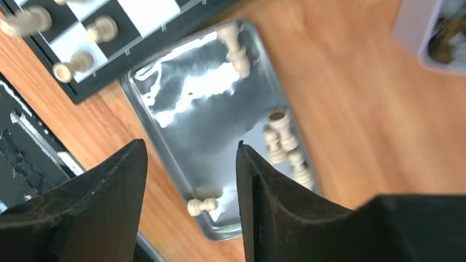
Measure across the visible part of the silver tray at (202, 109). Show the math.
Actual size: about 12.6 cm
Opposite edges: (163, 163), (285, 98)
Size in pixels = sqrt((285 - 163)^2 + (163 - 98)^2) = 138 px
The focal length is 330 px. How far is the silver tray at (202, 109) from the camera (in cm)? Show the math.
Distance = focal length * actual size / size in pixels = 330 * 12.6 / 138 = 30.1 cm
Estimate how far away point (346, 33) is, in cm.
24.0
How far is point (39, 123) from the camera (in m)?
0.322
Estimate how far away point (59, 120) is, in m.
0.316
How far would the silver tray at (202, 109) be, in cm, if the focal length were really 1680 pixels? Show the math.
Distance = focal length * actual size / size in pixels = 1680 * 12.6 / 138 = 153.4 cm
